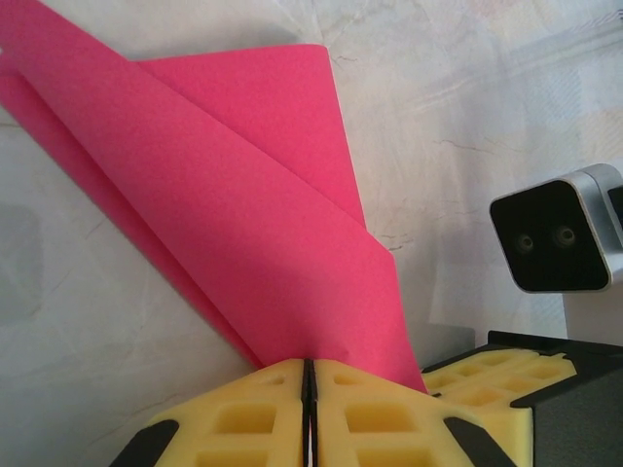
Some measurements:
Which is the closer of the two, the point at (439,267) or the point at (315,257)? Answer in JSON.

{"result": "point at (315,257)"}

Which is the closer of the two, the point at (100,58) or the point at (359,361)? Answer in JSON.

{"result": "point at (100,58)"}

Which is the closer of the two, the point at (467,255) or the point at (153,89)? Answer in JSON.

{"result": "point at (153,89)"}

